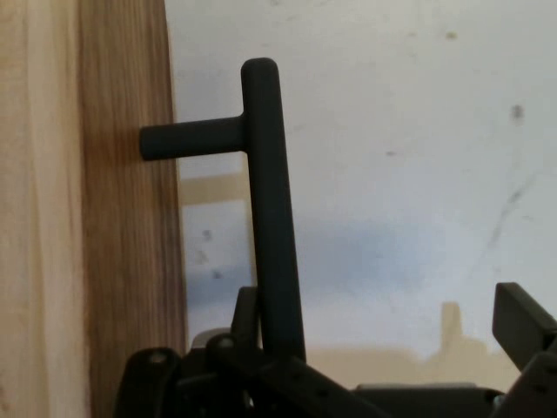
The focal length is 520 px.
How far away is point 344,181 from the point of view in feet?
0.856

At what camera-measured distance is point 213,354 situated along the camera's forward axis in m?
0.124

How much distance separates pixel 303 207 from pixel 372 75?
77 millimetres

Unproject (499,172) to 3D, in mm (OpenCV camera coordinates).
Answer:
(106, -17, 254)

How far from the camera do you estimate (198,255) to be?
0.857 ft

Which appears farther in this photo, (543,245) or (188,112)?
(188,112)

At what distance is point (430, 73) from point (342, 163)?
0.209 feet

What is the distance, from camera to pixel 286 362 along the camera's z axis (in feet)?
0.375

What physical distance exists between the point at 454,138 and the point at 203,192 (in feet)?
0.418

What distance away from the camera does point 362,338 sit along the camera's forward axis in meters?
0.246

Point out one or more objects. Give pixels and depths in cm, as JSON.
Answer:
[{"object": "black handle", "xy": [269, 218], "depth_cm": 16.4}]

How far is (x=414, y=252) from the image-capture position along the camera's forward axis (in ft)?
0.823

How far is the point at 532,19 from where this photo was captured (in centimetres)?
26.6

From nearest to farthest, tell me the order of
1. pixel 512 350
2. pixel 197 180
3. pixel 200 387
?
pixel 200 387 → pixel 512 350 → pixel 197 180

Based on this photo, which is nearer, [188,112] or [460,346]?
[460,346]

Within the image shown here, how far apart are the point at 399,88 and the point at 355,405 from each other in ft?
0.664

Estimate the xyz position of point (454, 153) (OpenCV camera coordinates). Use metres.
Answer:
(0.086, -0.027, 0.258)

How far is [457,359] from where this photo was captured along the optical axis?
0.240 meters
